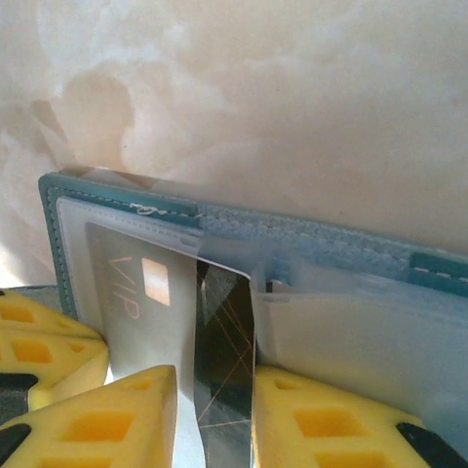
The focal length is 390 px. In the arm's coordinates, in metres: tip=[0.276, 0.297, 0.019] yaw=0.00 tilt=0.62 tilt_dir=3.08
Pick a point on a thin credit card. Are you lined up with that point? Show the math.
Thin credit card: pixel (177, 309)
Where the gripper would land if lowered vertically: (214, 383)
Offset right in the picture ≈ -0.010 m
Offset up in the picture ≈ 0.017 m
Picture right, in the arm's axes = (cos(yaw), sin(yaw)) = (cos(0.00), sin(0.00)) = (1.000, 0.000)
Picture up, in the arm's axes = (-sin(yaw), cos(yaw)) = (0.000, 1.000)
Move = offset right * picture right + offset up * picture up = -0.010 * (1.000, 0.000) + 0.017 * (0.000, 1.000) = (-0.010, 0.017) m
Goal = tip + move = (0.276, 0.297) + (-0.010, 0.017) = (0.266, 0.314) m
Length of the move = sqrt((-0.010)^2 + 0.017^2) = 0.01972 m
Lined up (within 0.02 m)? 0.01972 < 0.02, so yes
